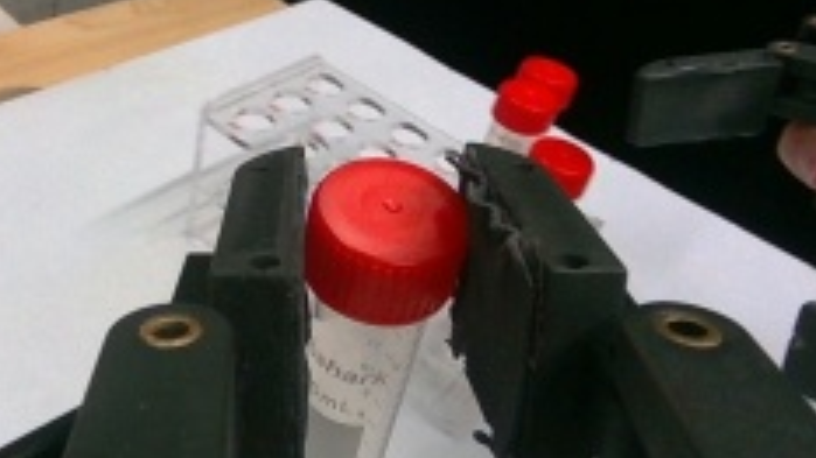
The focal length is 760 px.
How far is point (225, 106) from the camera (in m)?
0.323
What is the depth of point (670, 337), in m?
0.061
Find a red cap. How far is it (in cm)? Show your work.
Position in the image: (386, 218)
Opposite edges: (385, 159), (385, 323)
Size in pixels = 323 - 159 = 164 px
True size: about 1.9 cm
Depth = focal length * true size / size in pixels = 760 * 1.9 / 164 = 8.8 cm
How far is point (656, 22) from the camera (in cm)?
93.8
